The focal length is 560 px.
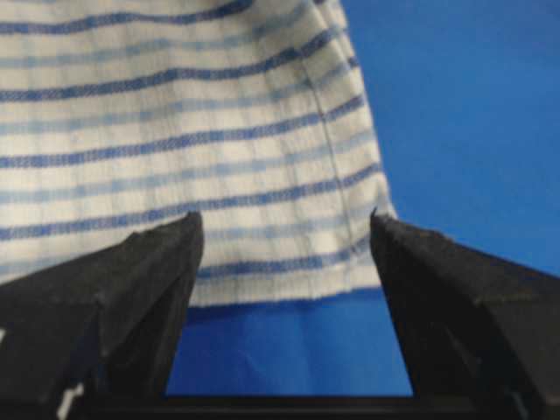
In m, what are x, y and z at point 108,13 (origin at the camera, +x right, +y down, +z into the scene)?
(-0.069, -0.082, 0.236)

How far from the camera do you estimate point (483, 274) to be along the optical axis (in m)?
0.098

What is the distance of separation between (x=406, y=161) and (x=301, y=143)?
45 mm

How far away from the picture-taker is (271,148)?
225 mm

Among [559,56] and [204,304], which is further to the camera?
[559,56]

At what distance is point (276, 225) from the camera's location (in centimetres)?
21.6

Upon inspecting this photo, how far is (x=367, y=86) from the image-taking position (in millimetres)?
241

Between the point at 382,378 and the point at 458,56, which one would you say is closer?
the point at 382,378

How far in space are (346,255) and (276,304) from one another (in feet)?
0.107

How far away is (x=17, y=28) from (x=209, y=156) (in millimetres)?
96

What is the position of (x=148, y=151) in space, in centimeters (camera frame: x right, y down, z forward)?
(-4.8, -2.2, 22.0)

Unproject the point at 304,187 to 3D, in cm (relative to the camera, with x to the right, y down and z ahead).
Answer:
(1.3, -0.8, 22.1)

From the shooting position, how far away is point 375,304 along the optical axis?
21.3 centimetres

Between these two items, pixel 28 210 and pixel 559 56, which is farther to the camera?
pixel 559 56

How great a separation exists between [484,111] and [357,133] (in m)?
0.060

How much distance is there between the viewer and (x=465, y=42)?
0.253 m

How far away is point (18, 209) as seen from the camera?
0.208m

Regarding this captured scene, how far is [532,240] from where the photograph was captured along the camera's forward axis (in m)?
0.227

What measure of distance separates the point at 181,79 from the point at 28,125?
0.063 m

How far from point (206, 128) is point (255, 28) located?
0.167 feet

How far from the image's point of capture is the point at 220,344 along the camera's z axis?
204mm
